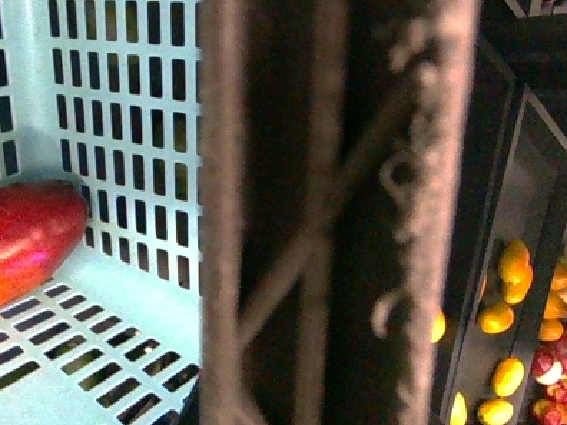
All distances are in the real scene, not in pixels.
As the crow flies, the point at column 79, row 95 to the point at column 113, row 72 is 31 mm.
The distance separating the point at column 93, row 15 and the point at column 70, row 77 is roughly 37 mm.
A string stretched from the point at column 75, row 36 to the point at column 19, row 60 would measure 34 mm.
The range from the camera to the point at column 75, row 36 is 306 mm.
The estimated depth of the point at column 93, row 15 from the camera is 285 mm.
In camera coordinates, the point at column 113, row 72 has a depth of 270 mm.
The point at column 19, row 60 lies at roughly 296 mm from the camera.
